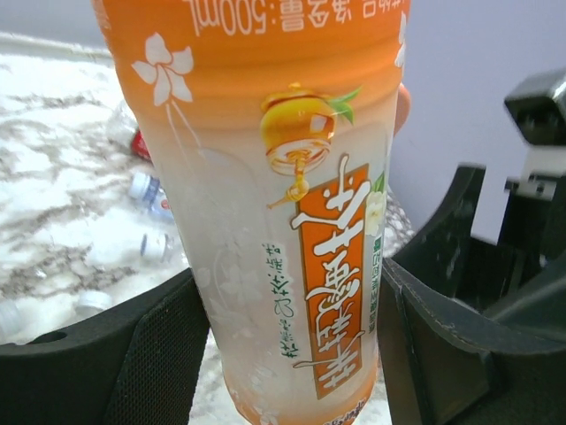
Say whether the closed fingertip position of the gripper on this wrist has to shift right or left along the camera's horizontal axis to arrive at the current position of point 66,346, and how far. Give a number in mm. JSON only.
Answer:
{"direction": "left", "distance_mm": 42}

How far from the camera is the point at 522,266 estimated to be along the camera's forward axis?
23.2 centimetres

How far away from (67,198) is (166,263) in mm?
133

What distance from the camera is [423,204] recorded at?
813 mm

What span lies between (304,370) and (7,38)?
2.000 feet

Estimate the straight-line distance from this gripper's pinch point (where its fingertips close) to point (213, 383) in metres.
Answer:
0.341

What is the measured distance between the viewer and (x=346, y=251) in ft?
0.318

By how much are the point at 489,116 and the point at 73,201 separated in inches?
26.98

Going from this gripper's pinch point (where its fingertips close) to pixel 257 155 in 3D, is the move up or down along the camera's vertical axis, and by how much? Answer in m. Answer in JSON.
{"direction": "up", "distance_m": 0.032}

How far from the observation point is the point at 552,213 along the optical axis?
0.679ft

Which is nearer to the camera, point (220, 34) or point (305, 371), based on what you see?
point (220, 34)

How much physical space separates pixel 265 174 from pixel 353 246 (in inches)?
1.27

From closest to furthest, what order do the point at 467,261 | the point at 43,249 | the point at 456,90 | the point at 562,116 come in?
the point at 562,116, the point at 467,261, the point at 43,249, the point at 456,90

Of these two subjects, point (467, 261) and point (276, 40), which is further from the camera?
point (467, 261)

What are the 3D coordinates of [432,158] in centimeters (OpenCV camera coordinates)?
(31.4, -11.2, 78.5)

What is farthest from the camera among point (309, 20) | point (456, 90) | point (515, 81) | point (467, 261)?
point (456, 90)

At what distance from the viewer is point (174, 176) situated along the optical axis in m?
0.088

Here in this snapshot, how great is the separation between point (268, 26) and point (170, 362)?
0.085 meters

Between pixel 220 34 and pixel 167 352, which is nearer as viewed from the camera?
pixel 220 34

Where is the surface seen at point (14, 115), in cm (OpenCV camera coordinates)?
(-31.7, -11.5, 47.7)

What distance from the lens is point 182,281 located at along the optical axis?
0.118 metres

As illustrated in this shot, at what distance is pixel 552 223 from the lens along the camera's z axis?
206 mm

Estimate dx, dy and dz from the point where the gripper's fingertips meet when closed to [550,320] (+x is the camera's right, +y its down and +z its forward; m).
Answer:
(0.119, 0.029, 0.017)

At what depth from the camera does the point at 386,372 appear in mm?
122

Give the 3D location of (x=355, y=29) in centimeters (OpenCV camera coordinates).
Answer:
(1.3, -3.2, 6.7)

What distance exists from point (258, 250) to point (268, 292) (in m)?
0.014

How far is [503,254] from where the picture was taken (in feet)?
0.785
